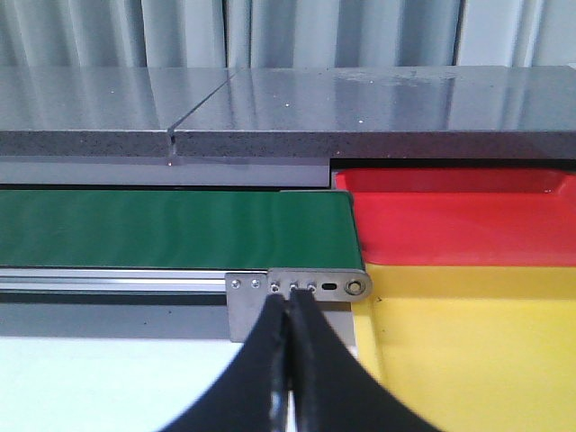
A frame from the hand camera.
Q: To get the tool pointing straight at the yellow tray at (x=471, y=344), which way do I go and by how much? Roughly is fine. Don't use digits.
A: right six inches, then down six inches
Q: The yellow tray at (x=471, y=344) — depth? Roughly is fine. Don't use digits.
A: fourteen inches
